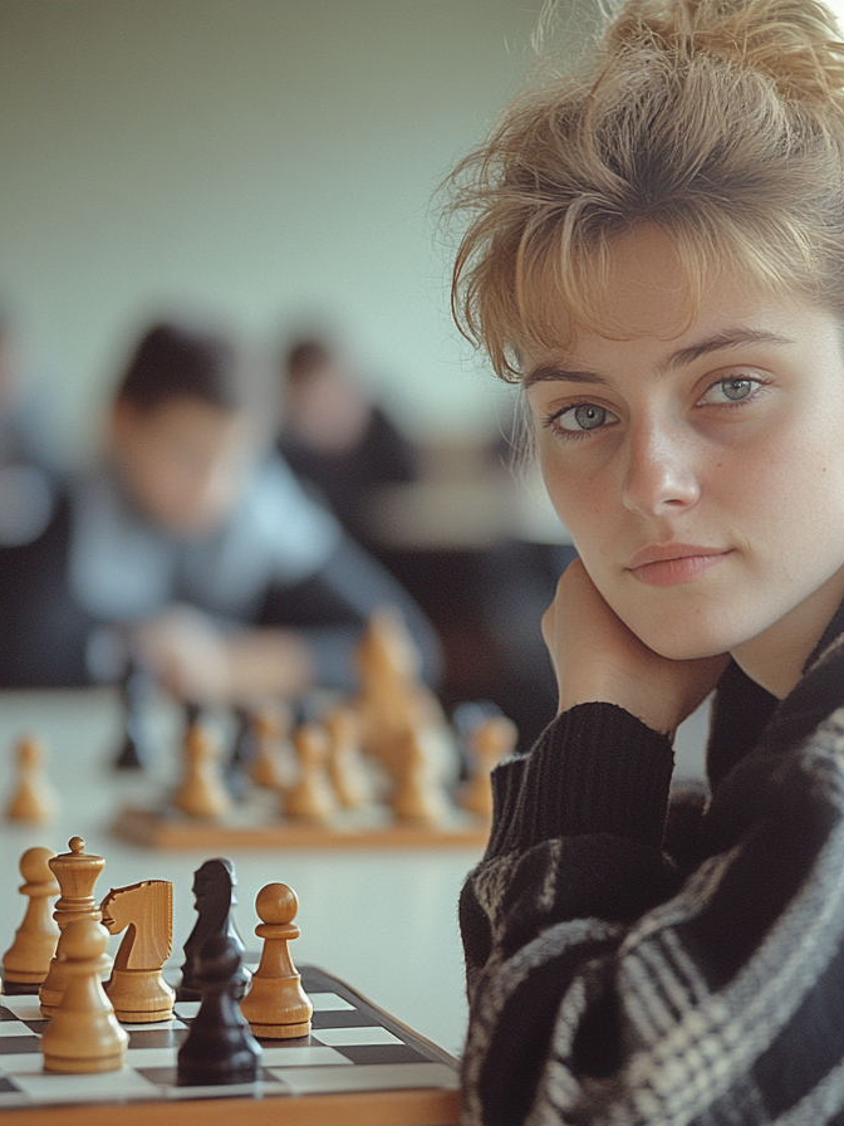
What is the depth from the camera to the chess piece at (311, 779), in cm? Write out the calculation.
Opposite edges: (312, 723), (312, 823)
Actual size parallel to the image plane ≈ 5.4 cm
Size in pixels = 823 - 723 = 100 px
Focal length ≈ 3800 px
Depth = focal length * actual size / size in pixels = 3800 * 5.4 / 100 = 205.2 cm
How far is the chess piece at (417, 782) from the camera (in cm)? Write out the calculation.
Opposite edges: (420, 726), (420, 825)
Actual size parallel to the image plane ≈ 5.4 cm
Size in pixels = 825 - 726 = 99 px
Depth = focal length * actual size / size in pixels = 3800 * 5.4 / 99 = 207.3 cm
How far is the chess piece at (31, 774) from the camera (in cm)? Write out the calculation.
Opposite edges: (37, 737), (24, 824)
Actual size parallel to the image plane ≈ 4.8 cm
Size in pixels = sqrt((37 - 24)^2 + (824 - 737)^2) = 88 px
Depth = focal length * actual size / size in pixels = 3800 * 4.8 / 88 = 207.3 cm
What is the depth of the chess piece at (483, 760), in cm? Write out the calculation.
Opposite edges: (501, 714), (468, 810)
Actual size parallel to the image plane ≈ 5.8 cm
Size in pixels = sqrt((501 - 468)^2 + (810 - 714)^2) = 102 px
Depth = focal length * actual size / size in pixels = 3800 * 5.8 / 102 = 216.1 cm
